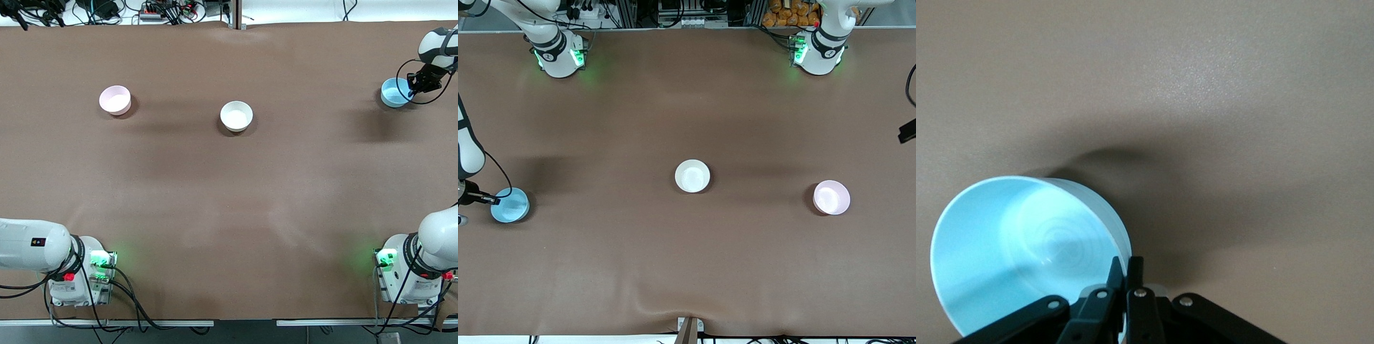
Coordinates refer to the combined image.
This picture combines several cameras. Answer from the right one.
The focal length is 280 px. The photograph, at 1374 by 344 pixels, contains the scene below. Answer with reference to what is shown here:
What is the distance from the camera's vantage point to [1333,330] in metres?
0.190

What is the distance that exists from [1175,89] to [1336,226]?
0.135m

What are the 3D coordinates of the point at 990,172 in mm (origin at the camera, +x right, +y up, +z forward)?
(-107, 1, 189)

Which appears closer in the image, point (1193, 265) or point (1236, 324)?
point (1236, 324)

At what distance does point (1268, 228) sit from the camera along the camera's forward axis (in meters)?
0.180

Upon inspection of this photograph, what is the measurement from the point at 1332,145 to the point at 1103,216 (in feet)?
0.467

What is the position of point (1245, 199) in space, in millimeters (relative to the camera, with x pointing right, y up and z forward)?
(63, -17, 177)

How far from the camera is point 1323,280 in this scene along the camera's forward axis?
0.601 feet

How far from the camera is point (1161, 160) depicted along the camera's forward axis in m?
0.177

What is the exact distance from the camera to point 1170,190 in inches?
7.10

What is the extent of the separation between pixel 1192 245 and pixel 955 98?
0.185 m

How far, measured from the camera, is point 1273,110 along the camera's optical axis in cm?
16.5

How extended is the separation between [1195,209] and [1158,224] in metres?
0.026

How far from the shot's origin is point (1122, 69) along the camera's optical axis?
16.8cm

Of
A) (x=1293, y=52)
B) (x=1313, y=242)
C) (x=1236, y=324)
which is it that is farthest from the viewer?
(x=1313, y=242)

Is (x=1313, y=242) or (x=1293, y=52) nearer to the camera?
(x=1293, y=52)

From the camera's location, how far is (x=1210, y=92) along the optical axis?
0.546ft
